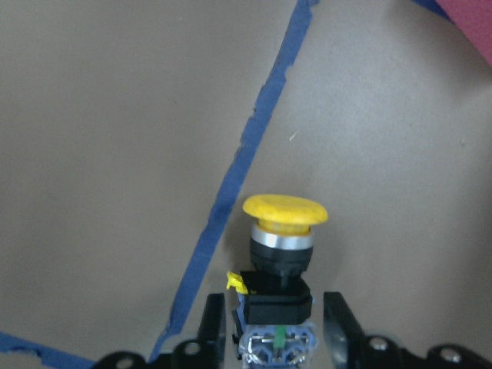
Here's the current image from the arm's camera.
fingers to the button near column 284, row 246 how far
Approximately 3.2 centimeters.
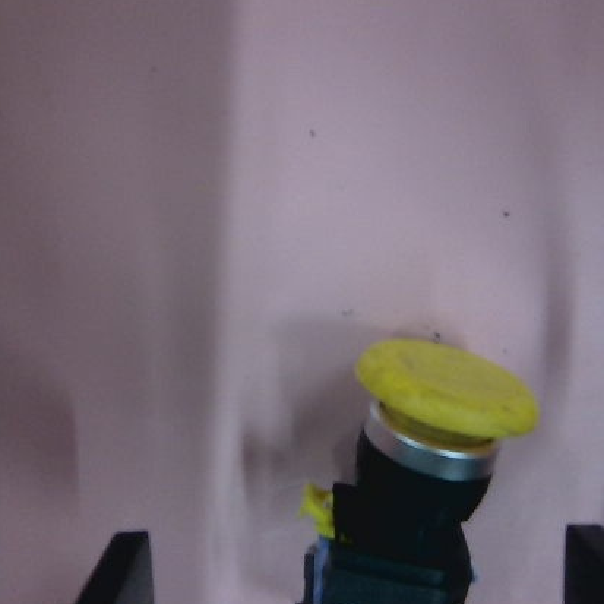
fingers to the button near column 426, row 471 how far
Approximately 3.6 centimeters.
